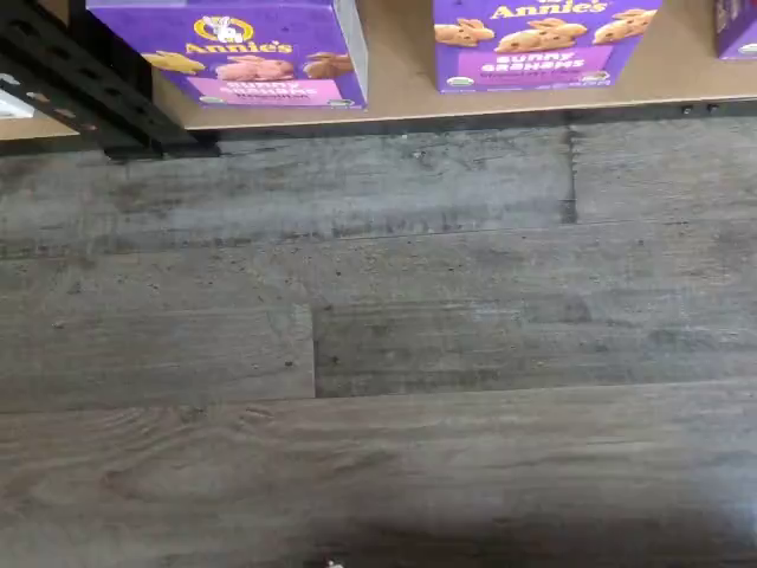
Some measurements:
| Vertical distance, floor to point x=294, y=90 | 13.1 cm |
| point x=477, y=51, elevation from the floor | 15.6 cm |
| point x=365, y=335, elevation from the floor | 0.0 cm |
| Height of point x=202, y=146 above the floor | 2.4 cm |
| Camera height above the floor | 63.5 cm |
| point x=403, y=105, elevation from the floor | 6.9 cm |
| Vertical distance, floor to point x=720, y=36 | 7.9 cm |
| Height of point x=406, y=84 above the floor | 7.0 cm |
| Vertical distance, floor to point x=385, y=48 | 7.2 cm |
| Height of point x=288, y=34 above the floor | 23.3 cm |
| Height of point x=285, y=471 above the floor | 0.0 cm |
